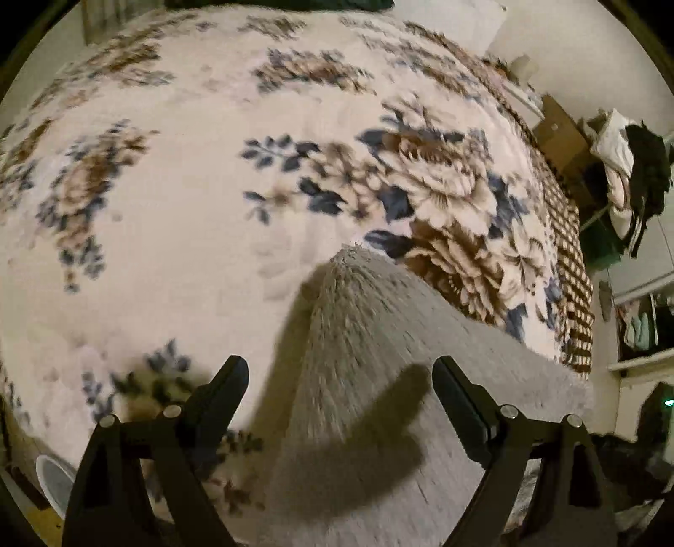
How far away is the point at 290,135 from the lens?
259 millimetres

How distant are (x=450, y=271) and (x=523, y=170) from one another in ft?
1.15

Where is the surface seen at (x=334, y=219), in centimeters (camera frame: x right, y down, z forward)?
(-0.5, -6.2, 23.8)

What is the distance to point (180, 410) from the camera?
0.07 m

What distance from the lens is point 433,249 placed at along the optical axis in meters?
0.26

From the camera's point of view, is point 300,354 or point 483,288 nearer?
point 300,354

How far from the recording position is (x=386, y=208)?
0.26 m

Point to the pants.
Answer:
(379, 379)

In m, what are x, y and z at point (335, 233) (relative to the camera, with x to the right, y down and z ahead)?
(-0.003, -0.048, 0.234)

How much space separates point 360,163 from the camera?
0.880 feet

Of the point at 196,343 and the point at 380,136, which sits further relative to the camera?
the point at 380,136

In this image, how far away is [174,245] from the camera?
0.637 feet

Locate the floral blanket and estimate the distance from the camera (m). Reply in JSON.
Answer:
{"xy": [169, 211], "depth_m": 0.199}

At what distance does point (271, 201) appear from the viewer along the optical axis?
22.7cm

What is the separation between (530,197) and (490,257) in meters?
0.21

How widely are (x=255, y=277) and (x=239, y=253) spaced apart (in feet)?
0.09

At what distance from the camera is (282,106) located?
274 millimetres

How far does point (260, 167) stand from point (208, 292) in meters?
0.14
